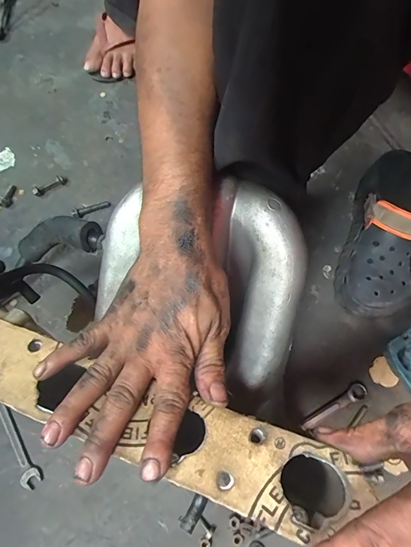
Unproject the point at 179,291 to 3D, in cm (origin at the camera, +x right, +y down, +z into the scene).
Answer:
(-1.9, 1.4, 25.6)

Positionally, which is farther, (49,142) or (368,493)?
(49,142)

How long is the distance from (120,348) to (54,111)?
547mm

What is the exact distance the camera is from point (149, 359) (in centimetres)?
25.0

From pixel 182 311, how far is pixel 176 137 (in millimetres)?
133

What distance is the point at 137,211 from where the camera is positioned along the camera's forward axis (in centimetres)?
34.9

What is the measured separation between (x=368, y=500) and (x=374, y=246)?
0.35 m

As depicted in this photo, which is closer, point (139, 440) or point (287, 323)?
point (139, 440)

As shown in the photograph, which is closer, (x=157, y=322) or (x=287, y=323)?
(x=157, y=322)

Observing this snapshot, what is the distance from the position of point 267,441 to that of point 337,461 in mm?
43

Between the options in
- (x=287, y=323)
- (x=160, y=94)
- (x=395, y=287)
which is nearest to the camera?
(x=160, y=94)

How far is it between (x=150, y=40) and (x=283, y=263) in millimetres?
212

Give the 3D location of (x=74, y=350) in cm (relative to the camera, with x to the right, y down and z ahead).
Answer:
(-9.9, 5.8, 26.2)

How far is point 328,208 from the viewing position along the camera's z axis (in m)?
0.59

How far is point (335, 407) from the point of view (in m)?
0.46

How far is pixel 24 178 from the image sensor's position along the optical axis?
0.58 metres

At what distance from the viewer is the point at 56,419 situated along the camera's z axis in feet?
0.75

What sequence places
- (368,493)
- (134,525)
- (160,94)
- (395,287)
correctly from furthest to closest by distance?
1. (395,287)
2. (134,525)
3. (160,94)
4. (368,493)

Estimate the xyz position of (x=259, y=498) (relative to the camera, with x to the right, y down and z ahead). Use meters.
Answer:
(0.033, 0.136, 0.210)

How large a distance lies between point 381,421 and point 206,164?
0.22 metres

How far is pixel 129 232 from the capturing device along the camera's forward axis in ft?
1.15

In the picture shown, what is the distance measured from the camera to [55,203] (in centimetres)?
57.7

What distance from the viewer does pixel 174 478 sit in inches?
8.52
